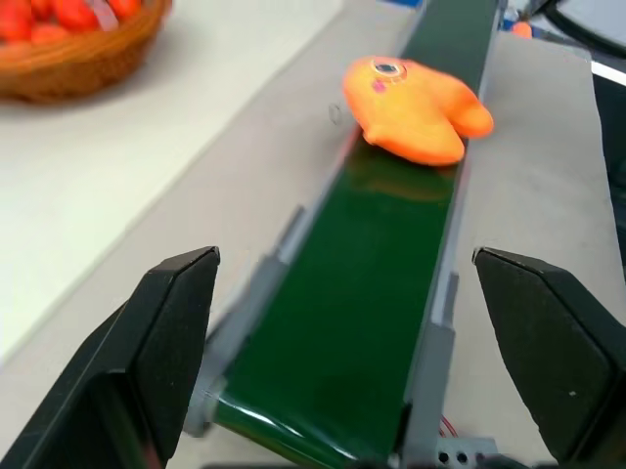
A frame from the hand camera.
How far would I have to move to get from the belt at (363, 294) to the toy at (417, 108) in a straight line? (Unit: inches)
about 5.4 inches
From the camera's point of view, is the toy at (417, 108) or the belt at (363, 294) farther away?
the toy
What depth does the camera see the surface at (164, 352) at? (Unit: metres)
about 0.068 metres
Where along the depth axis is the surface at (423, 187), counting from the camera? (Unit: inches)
about 9.5 inches
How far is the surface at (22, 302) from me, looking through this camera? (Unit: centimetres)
about 25.3 centimetres
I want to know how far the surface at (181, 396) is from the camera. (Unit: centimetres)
about 7.5 centimetres
